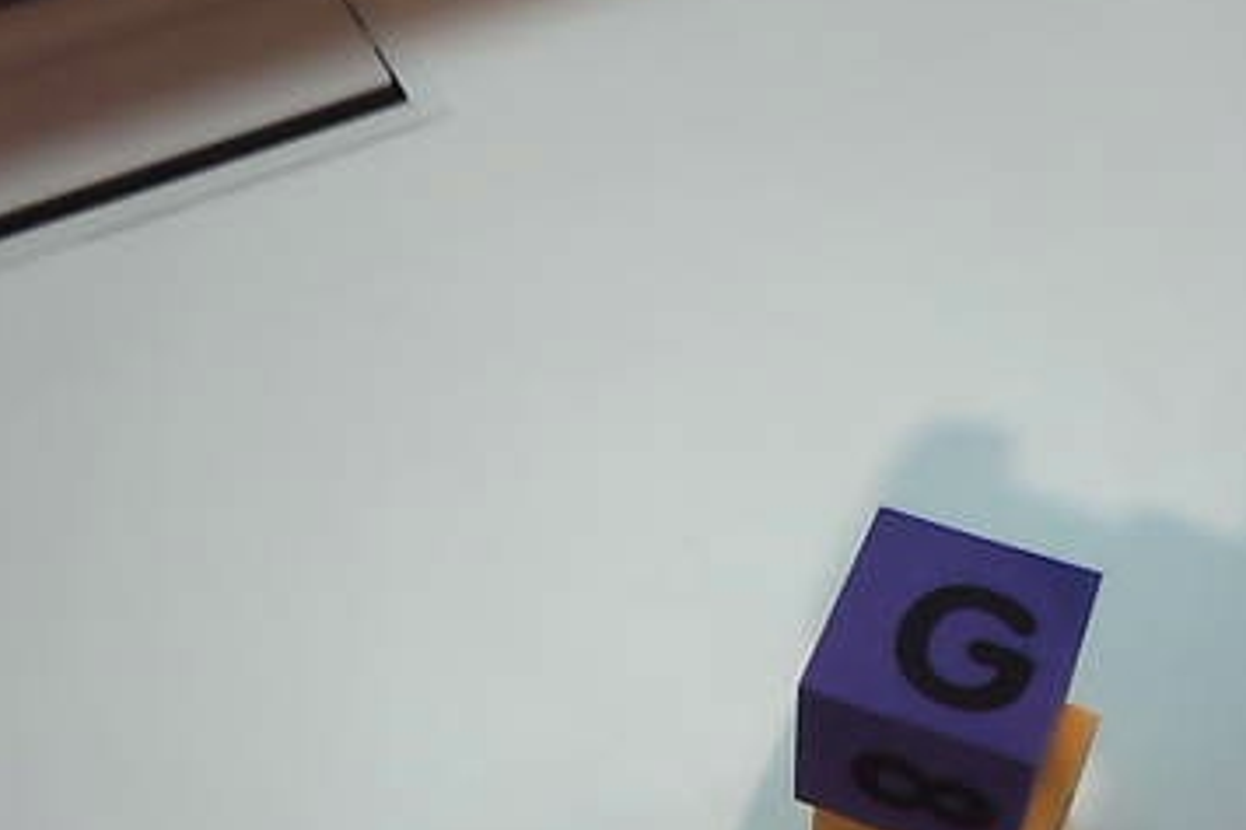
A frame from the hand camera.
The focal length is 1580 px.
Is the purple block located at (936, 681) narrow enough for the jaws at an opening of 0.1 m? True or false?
true
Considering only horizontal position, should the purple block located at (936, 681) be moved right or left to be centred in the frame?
left
